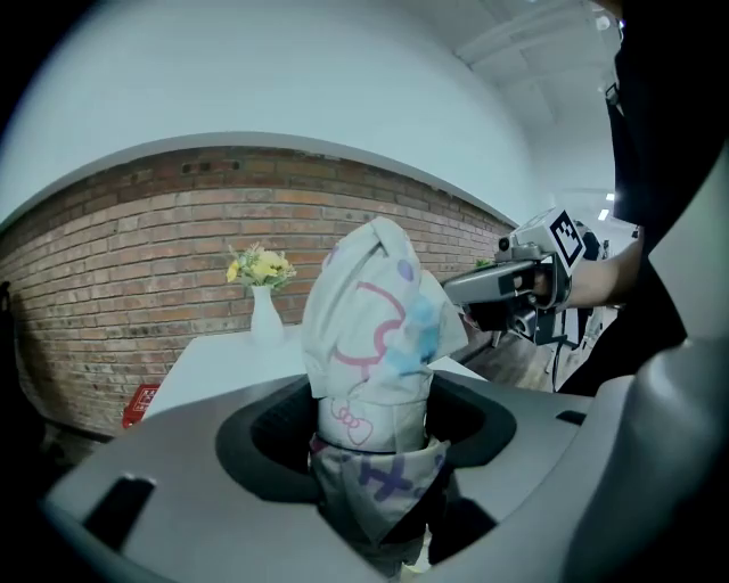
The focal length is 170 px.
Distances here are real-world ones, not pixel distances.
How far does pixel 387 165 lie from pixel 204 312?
92.3 centimetres

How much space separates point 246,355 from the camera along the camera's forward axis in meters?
0.439

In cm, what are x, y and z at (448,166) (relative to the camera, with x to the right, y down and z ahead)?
(41.8, -62.9, 70.2)

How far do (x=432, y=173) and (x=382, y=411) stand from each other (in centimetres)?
89.8

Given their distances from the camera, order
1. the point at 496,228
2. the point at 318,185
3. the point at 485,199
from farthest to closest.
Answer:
the point at 496,228 > the point at 485,199 > the point at 318,185

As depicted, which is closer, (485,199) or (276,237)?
(276,237)

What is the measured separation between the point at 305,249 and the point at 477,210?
4.230ft

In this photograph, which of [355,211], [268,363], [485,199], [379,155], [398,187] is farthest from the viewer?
[485,199]

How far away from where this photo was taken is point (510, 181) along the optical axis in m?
1.079

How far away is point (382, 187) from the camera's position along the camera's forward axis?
721 mm

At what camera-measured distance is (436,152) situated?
649 mm

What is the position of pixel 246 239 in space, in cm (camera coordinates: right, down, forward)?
(-41.8, -18.5, 52.5)

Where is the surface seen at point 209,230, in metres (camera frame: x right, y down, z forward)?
(-0.535, -0.211, 0.452)

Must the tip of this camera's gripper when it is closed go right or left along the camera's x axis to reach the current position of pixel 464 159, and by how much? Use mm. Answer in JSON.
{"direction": "right", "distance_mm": 550}

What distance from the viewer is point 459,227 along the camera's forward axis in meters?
1.040

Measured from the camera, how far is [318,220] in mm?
631

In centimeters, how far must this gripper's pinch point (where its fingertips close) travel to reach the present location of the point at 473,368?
191.0

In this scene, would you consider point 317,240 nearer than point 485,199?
Yes

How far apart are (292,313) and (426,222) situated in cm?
82.8

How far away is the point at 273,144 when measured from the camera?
1.395ft

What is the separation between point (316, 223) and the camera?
0.631 m

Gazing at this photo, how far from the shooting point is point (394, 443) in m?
0.062

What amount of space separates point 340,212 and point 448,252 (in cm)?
74.0

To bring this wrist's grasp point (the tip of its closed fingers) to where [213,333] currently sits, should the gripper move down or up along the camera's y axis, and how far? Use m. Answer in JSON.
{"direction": "down", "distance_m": 0.104}

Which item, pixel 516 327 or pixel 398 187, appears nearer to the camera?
pixel 516 327

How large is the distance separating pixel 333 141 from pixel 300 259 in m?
0.433

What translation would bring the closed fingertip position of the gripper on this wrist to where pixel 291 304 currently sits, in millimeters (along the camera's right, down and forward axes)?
(-302, -2, 543)
